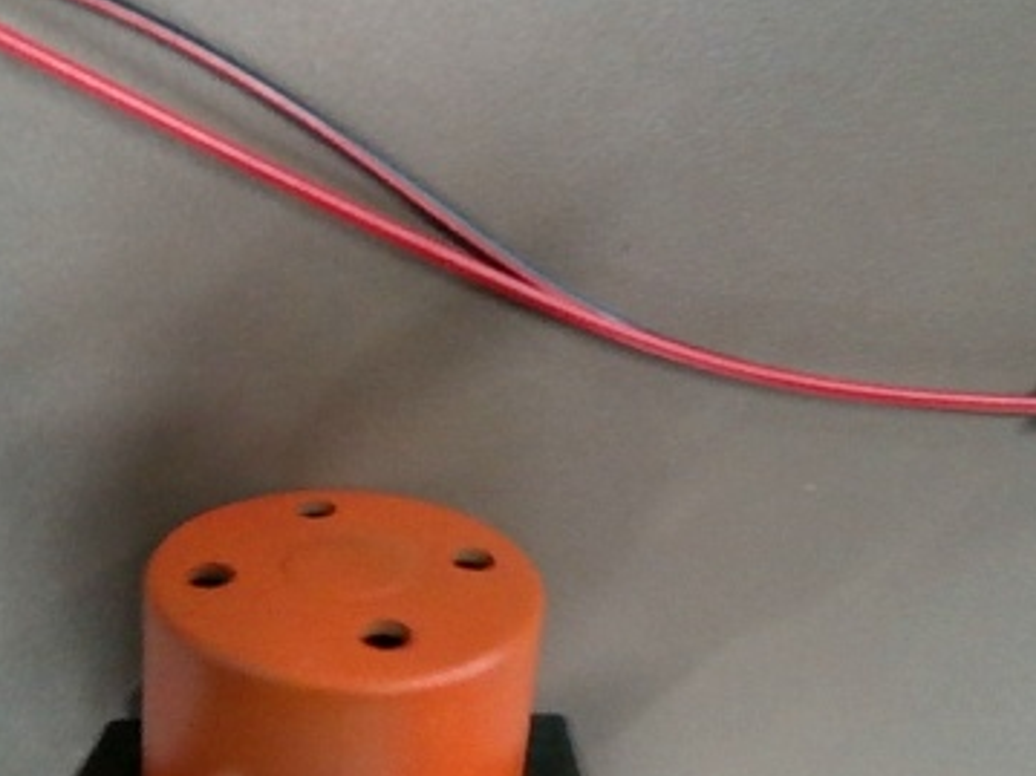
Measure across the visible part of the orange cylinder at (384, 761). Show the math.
True span: about 4.2 cm
Opposite edges: (145, 761), (523, 761)
Span in the image = 523 - 145 = 378 px
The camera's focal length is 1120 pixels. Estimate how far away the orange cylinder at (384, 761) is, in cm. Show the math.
Depth = focal length * true span / span in the image = 1120 * 4.2 / 378 = 12.4 cm
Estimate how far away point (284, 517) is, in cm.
13.9
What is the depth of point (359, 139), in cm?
13.4
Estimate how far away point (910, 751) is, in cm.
17.6
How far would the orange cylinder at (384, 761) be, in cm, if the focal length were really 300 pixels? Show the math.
Depth = focal length * true span / span in the image = 300 * 4.2 / 378 = 3.3 cm
